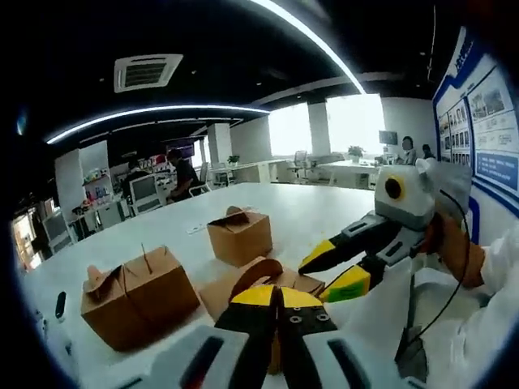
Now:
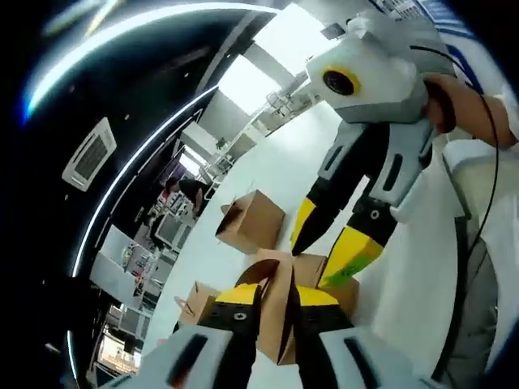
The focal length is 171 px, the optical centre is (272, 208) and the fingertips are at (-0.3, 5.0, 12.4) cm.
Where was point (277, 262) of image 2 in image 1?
[281, 271]
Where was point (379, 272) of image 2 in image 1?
[342, 316]
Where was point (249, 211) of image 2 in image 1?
[253, 226]
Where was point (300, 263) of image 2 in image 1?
[300, 280]
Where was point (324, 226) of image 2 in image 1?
[332, 263]
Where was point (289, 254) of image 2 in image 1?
[292, 270]
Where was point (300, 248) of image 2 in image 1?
[305, 270]
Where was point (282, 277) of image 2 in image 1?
[285, 283]
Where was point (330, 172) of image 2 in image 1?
[352, 233]
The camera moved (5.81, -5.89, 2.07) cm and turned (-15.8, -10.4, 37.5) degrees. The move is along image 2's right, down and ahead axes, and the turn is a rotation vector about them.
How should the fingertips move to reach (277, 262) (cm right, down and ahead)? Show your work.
Match in image 1: (281, 271)
Lens distortion: small
Corrected for the turn = (281, 271) rotated by (15.8, 10.4, -37.5) degrees = (331, 198)
Parallax in y = 198 − 262 = -64 px
Pixels from centre = 198 − 208 = -10 px
Depth = (focal length × move down − pixels from centre × move ahead) / parallax = (171 × (-5.89) − (-10) × 2.07) / (-64) = (-1007.19 − (-20.7)) / (-64) = -986.49 / (-64) = 15.4 cm
Right of the camera = (x − centre x) × depth / focal length = (277 − 272) × 15.4 / 171 = 0.5 cm
Down from the camera = (y − centre y) × depth / focal length = (262 − 208) × 15.4 / 171 = 4.9 cm
From the fingertips = (right, down, depth) − fingertips = (0.5, 4.9, 15.4) − (-0.3, 5.0, 12.4) = (0.8, -0.1, 3.0) cm
Between the fingers? no
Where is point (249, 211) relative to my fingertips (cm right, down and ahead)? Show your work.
Match in image 1: (253, 226)
Lens distortion: small
Corrected for the turn = (253, 226) rotated by (15.8, 10.4, -37.5) degrees = (282, 180)
Parallax in x = 282 − 249 = 33 px
Pixels from centre = 282 − 272 = 10 px
Depth = (focal length × move right − pixels from centre × move ahead) / parallax = (171 × 5.81 − 10 × 2.07) / 33 = (993.51 − 20.7) / 33 = 972.81 / 33 = 29.5 cm
Right of the camera = (x − centre x) × depth / focal length = (249 − 272) × 29.5 / 171 = -4.0 cm
Down from the camera = (y − centre y) × depth / focal length = (211 − 208) × 29.5 / 171 = 0.5 cm
From the fingertips = (right, down, depth) − fingertips = (-4.0, 0.5, 29.5) − (-0.3, 5.0, 12.4) = (-3.7, -4.5, 17.1) cm
Between the fingers? no
